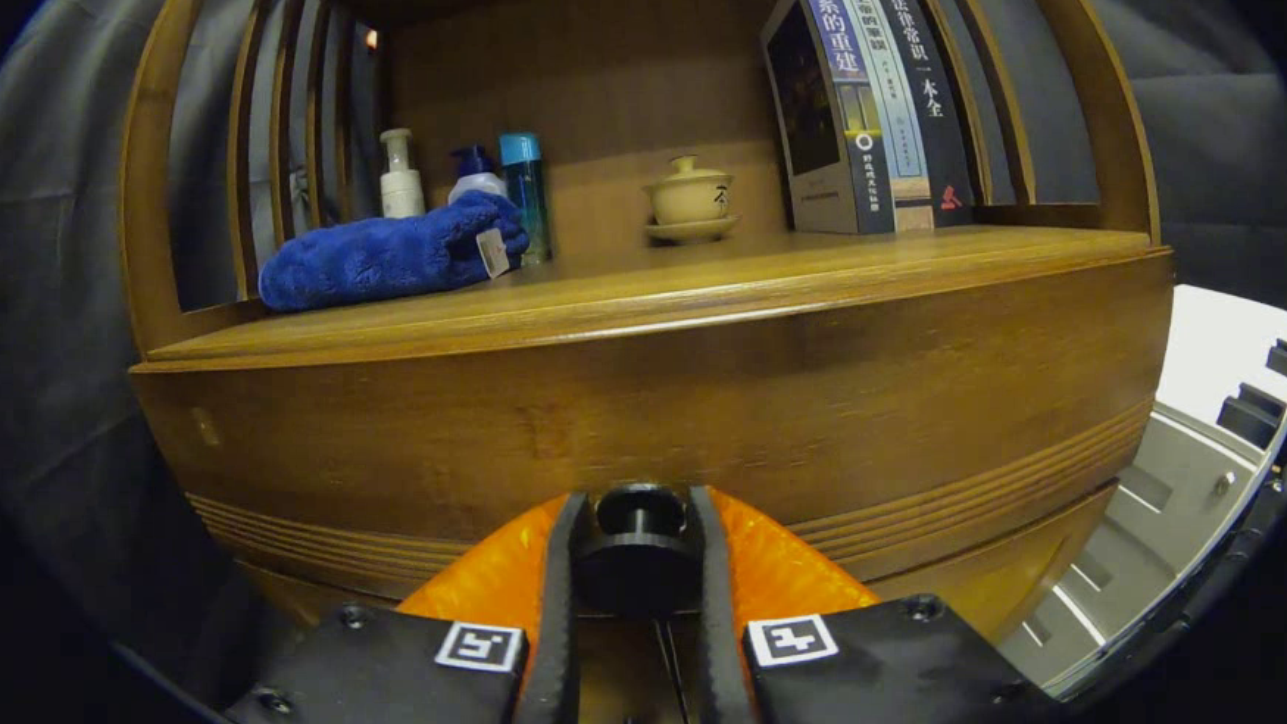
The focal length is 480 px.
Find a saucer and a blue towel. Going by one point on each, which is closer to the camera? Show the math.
Saucer: pixel (693, 230), depth ≈ 41.4 cm
Blue towel: pixel (372, 259), depth ≈ 26.4 cm
Comparison: 26.4 < 41.4
Closer: blue towel
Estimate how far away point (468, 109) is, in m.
0.49
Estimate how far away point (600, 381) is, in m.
0.14
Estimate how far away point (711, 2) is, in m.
0.45
